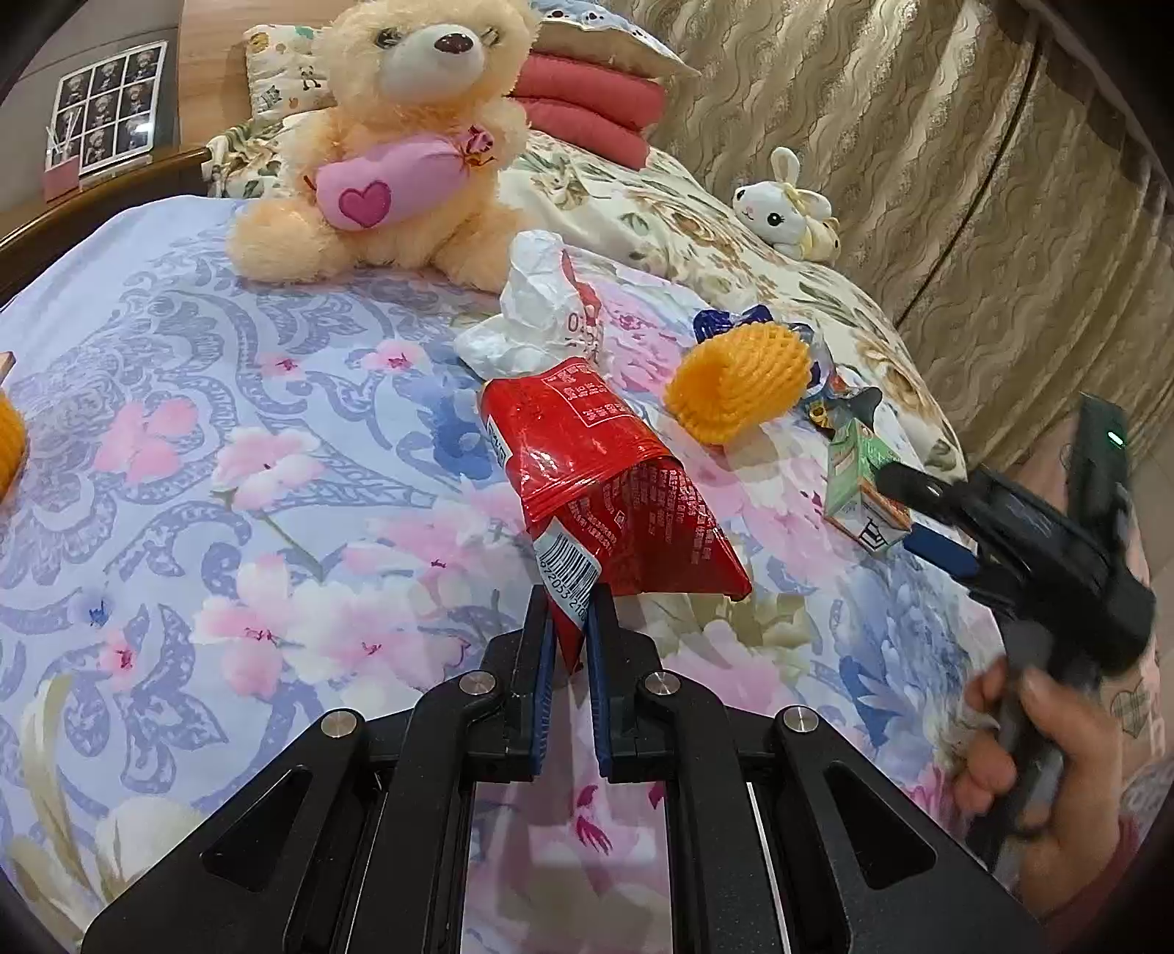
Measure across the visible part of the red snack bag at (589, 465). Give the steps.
Actual size ≈ 6.7 cm
Edges: (548, 370), (645, 593)
Size in the image = √((645 − 548)² + (593 − 370)²) = 243 px
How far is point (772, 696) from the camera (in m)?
0.142
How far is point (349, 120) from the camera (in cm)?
17.1
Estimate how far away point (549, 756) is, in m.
0.108
